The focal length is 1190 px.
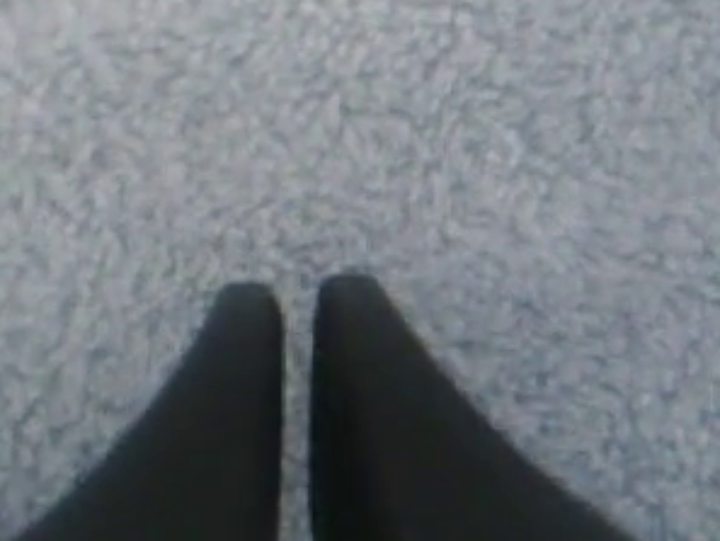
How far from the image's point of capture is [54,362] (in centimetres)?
14.3

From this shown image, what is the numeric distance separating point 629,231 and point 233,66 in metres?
0.052

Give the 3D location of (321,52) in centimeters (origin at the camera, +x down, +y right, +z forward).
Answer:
(-2.7, -0.5, 14.4)

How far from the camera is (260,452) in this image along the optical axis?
88 millimetres

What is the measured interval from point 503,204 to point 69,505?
0.080 metres

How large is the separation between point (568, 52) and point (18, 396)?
0.078m

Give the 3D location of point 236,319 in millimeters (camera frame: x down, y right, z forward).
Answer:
(4, -11, 106)

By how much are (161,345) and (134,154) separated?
0.023m

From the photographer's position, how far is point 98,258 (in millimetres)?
143

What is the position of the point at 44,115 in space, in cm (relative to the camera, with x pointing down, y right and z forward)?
(-1.9, -3.9, 14.3)

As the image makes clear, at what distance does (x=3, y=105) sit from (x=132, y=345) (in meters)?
0.033

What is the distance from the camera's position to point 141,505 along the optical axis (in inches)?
3.02

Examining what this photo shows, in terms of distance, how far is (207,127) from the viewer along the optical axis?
144 millimetres

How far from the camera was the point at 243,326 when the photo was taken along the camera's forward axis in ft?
0.344

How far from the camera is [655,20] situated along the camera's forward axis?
147 millimetres

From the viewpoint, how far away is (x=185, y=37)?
0.144 m

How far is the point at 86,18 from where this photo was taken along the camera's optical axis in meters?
0.144
